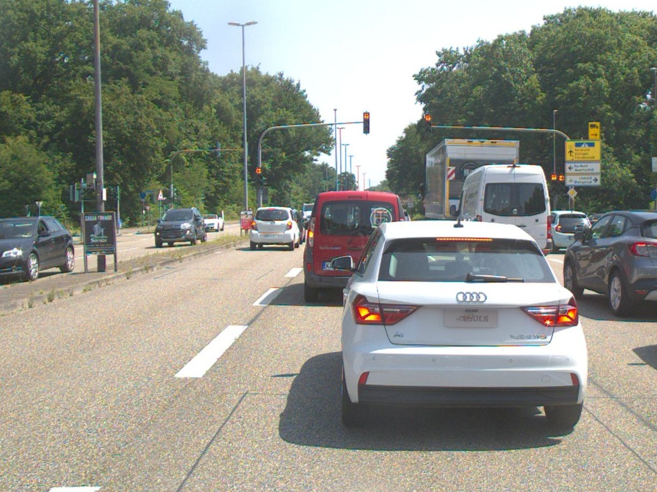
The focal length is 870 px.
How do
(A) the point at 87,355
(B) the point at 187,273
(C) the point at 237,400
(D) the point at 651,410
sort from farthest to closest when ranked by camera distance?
1. (B) the point at 187,273
2. (A) the point at 87,355
3. (C) the point at 237,400
4. (D) the point at 651,410

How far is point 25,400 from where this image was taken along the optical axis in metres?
7.04

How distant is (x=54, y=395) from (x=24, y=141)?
77.6 meters

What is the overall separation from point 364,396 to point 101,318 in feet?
23.5

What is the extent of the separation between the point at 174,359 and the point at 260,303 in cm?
522

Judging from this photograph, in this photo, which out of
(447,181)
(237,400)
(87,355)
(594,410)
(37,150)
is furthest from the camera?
(37,150)

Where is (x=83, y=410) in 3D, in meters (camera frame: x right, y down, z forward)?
(-1.82, 1.17, 6.67)

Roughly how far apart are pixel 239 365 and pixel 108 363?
128 cm

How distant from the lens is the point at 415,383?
18.6ft

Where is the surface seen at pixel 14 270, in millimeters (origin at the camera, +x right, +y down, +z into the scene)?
(-7072, 513, 20228)

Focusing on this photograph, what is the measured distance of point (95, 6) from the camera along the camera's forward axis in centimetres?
1911

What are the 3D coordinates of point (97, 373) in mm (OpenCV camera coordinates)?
(-2105, 1111, 8165)

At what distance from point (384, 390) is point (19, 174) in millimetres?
76237

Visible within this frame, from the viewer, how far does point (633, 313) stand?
41.8 ft

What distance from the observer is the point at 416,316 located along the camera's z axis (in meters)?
5.77

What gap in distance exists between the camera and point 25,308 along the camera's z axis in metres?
13.0

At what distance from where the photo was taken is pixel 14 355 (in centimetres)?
921

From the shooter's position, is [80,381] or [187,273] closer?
[80,381]

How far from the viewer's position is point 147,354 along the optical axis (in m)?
9.37

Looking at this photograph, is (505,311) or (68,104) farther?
(68,104)

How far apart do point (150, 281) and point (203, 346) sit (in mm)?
8960

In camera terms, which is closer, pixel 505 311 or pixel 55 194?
pixel 505 311

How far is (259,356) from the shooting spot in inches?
359
